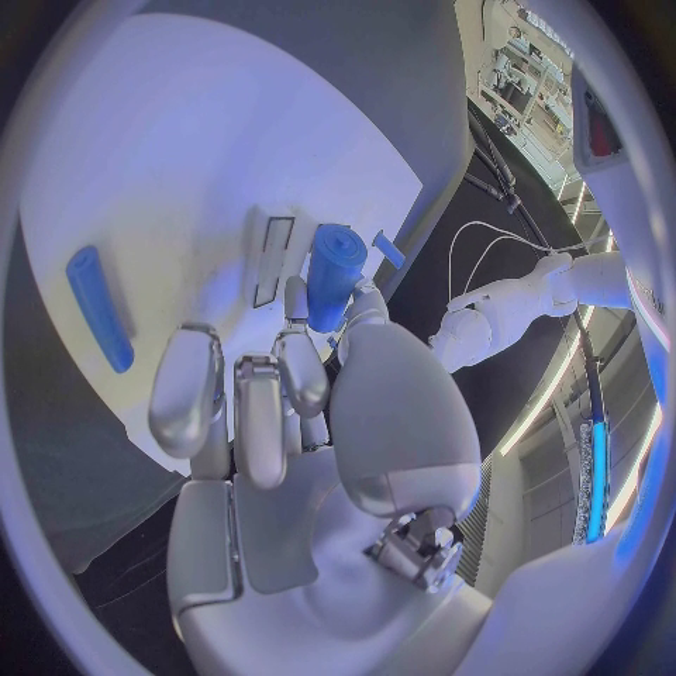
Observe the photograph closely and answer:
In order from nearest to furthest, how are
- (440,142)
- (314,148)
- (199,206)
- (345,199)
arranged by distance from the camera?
(199,206)
(314,148)
(345,199)
(440,142)

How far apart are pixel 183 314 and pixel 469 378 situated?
43.41 inches

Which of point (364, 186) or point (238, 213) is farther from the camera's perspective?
point (364, 186)

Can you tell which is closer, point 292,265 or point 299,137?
point 299,137

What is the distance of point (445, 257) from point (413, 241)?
0.964ft

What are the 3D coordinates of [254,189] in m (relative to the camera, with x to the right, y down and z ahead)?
(-0.039, -0.061, 0.082)

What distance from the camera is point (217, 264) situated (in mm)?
92

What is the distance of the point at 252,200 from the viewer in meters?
0.086

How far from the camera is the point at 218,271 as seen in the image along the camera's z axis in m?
0.095

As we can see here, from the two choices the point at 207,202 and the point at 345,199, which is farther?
the point at 345,199

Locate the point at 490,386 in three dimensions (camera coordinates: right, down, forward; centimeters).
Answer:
(83.6, 20.8, 77.9)

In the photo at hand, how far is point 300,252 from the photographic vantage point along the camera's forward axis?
125 mm

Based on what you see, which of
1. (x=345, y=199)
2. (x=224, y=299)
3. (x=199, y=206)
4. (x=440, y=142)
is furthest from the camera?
(x=440, y=142)

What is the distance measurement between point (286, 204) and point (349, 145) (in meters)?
0.058

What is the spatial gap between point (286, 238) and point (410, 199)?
23.4 cm

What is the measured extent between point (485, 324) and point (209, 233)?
384 mm

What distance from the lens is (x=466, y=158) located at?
35.8 cm

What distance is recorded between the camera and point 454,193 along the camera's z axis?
51.3cm

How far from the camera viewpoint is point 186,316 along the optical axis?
9.3 centimetres

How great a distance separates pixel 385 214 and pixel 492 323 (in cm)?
25.2

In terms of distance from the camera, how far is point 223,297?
0.109 meters

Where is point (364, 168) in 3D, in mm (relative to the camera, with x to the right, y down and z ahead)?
(27, -111, 132)

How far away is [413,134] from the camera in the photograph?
14.6 centimetres
